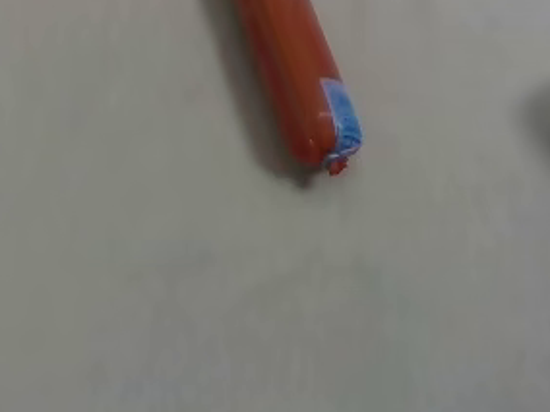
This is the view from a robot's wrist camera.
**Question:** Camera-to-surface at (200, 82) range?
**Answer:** 465 mm

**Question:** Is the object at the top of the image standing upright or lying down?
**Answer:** It is lying down on the pale surface.

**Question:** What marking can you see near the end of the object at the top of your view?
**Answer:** There is a blue and white printed patch near its end.

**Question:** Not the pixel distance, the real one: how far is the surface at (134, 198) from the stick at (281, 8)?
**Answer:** 95 mm

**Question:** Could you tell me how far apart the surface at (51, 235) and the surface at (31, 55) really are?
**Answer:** 87 mm

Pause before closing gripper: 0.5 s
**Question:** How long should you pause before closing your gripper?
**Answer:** 0.5 s

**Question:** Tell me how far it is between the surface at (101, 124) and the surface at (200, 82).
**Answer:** 44 mm

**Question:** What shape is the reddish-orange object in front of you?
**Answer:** A long cylinder with a rounded end

